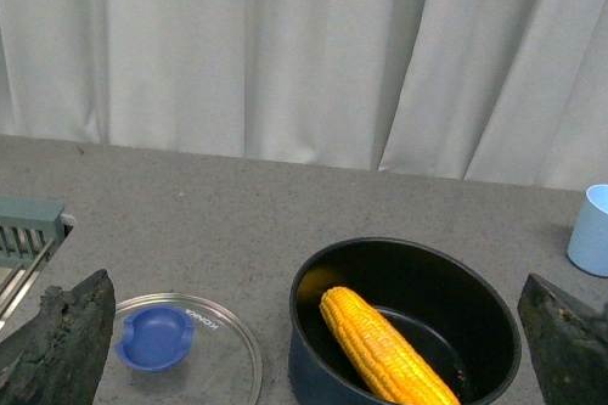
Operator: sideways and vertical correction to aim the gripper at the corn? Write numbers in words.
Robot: Right by eighty millimetres and down by two hundred ten millimetres
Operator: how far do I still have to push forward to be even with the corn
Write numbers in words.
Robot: One hundred fifty-seven millimetres
